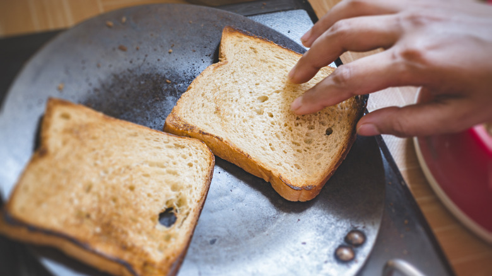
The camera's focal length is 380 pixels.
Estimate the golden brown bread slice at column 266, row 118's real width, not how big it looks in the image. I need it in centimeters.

10.5 centimeters.

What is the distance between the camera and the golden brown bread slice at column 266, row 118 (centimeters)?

24.1 centimeters.

